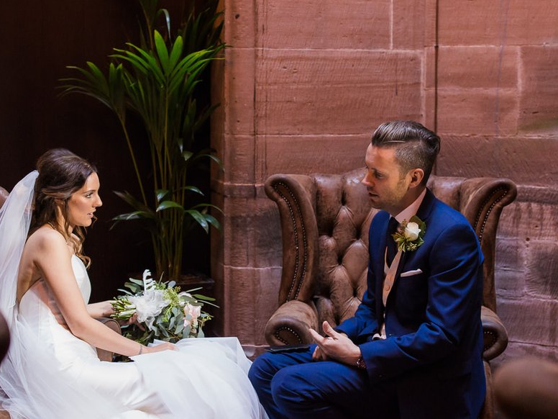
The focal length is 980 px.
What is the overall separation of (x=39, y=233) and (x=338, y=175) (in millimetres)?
1689

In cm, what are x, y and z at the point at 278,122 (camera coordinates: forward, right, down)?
(496, 0, -44)

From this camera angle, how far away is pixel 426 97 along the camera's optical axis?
5.14 meters

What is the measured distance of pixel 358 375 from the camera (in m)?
3.58

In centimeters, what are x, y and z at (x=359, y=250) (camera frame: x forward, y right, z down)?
(442, 37, 18)

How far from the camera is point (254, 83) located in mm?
4931

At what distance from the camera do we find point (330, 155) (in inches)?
198

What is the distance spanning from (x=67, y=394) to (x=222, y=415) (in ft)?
1.74

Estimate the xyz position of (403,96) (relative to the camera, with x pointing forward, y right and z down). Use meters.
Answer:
(5.11, 0.65, -0.59)

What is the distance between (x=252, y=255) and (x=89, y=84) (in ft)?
4.00

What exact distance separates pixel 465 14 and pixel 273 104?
1105 millimetres

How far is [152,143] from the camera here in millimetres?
4969

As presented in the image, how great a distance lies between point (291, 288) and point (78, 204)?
47.7 inches

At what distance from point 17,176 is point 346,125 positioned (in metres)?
1.74

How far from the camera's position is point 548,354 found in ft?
16.4

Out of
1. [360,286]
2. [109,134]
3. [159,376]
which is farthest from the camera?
[109,134]

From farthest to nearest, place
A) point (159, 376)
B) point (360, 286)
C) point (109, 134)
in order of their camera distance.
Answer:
point (109, 134), point (360, 286), point (159, 376)

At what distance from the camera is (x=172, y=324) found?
12.4ft

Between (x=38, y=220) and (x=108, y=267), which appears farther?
(x=108, y=267)

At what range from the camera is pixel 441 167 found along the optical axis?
5.13 m

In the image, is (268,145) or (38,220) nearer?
(38,220)

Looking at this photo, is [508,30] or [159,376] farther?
[508,30]

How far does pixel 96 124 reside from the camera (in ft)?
17.0
